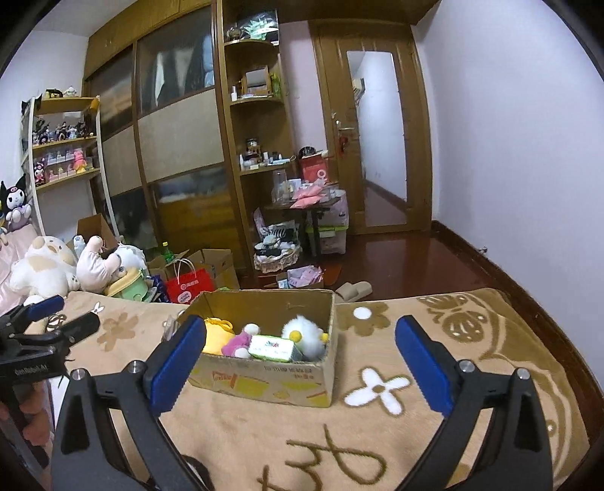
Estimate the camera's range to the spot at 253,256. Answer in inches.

55.7 inches

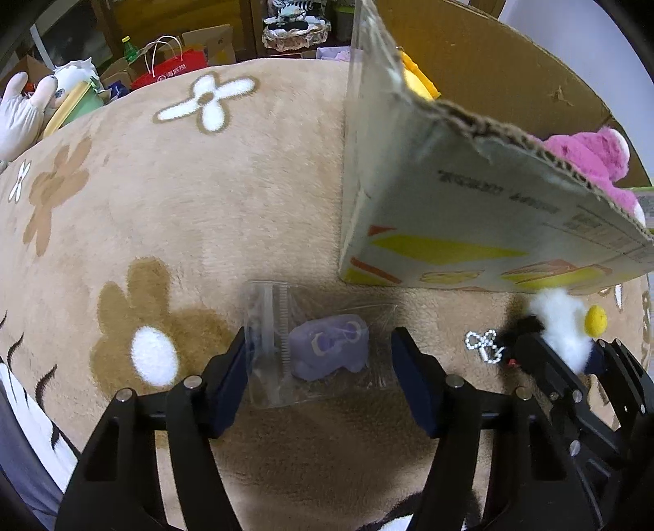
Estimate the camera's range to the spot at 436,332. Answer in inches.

5.5 inches

